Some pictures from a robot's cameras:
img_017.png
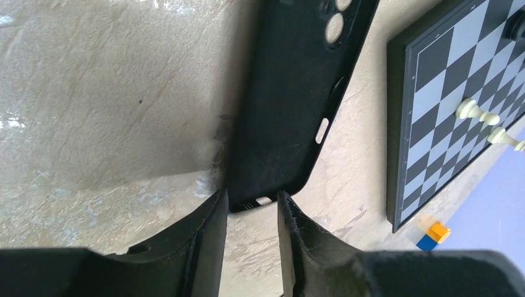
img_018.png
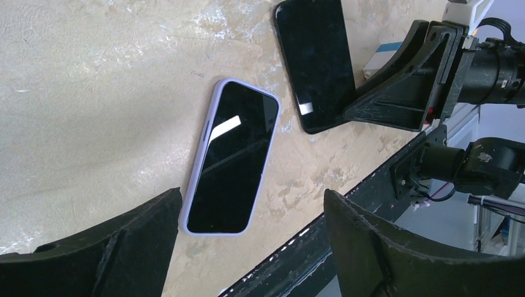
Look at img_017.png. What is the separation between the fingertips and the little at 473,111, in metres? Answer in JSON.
{"result_m": 0.243}
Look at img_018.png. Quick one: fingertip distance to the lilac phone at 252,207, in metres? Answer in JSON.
{"result_m": 0.138}
